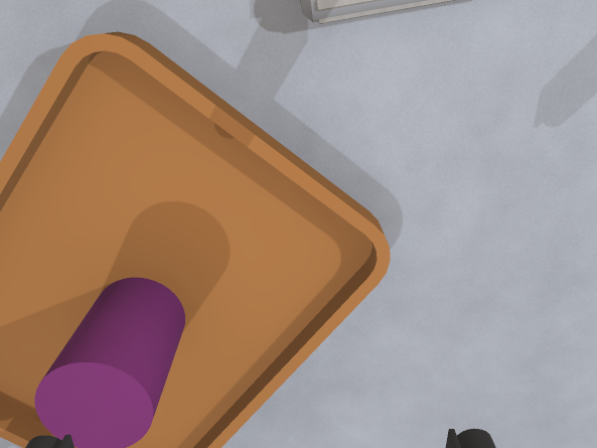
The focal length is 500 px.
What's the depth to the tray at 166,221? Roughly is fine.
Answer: 21 centimeters.
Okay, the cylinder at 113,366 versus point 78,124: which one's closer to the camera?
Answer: The cylinder at 113,366.
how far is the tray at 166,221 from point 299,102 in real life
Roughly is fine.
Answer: 7 centimeters.
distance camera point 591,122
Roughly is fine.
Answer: 19 centimeters.
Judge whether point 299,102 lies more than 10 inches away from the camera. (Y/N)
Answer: N.
